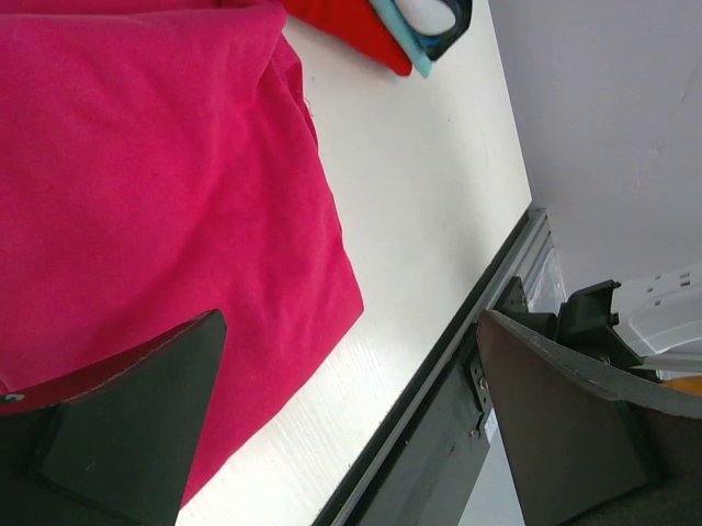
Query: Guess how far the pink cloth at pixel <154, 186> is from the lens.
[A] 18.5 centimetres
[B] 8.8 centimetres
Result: A
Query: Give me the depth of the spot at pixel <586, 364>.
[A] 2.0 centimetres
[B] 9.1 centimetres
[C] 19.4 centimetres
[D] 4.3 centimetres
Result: B
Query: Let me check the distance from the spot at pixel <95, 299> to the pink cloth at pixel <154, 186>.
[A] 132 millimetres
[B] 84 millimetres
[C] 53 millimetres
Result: C
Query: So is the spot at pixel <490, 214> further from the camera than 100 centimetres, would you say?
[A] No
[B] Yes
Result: A
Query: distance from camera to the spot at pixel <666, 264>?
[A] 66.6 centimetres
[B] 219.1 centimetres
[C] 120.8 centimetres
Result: A
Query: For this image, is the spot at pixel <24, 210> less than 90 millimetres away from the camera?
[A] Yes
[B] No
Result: B
